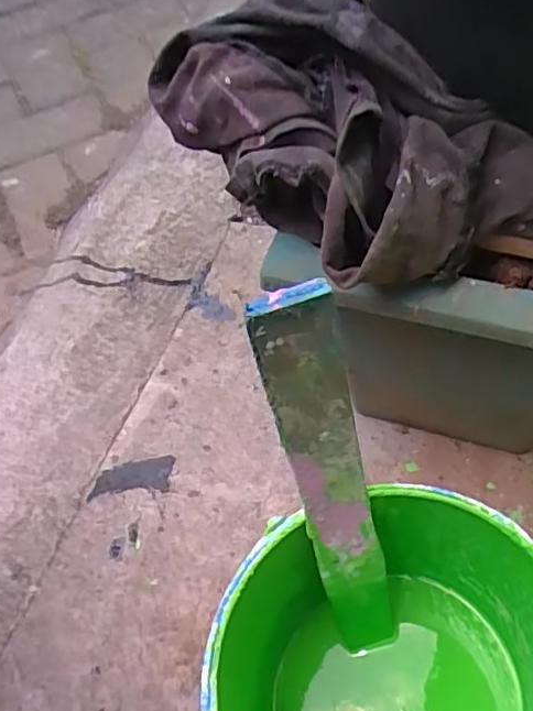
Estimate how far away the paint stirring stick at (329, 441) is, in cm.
34.2
